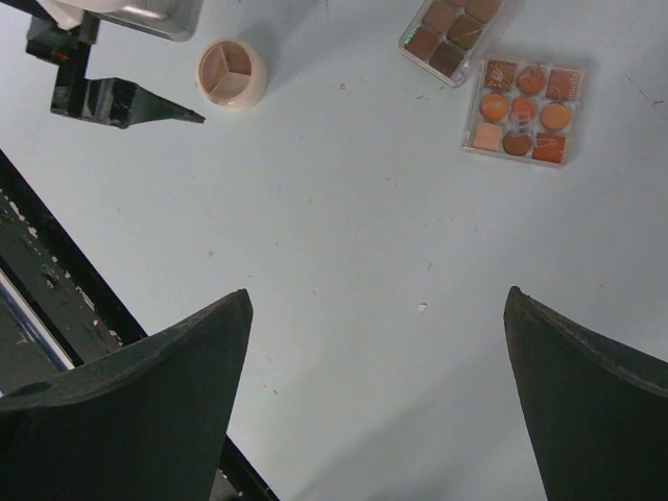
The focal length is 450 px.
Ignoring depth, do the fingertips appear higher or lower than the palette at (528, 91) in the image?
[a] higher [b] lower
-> b
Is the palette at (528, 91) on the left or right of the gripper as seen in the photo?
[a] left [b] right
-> b
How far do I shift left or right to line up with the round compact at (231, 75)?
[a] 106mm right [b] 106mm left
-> b
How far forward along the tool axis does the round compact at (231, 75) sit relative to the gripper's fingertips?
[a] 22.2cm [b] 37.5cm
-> a
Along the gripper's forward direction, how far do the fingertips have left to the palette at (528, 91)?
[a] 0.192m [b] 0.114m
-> a
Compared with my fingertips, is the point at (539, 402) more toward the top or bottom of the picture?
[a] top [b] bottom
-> b
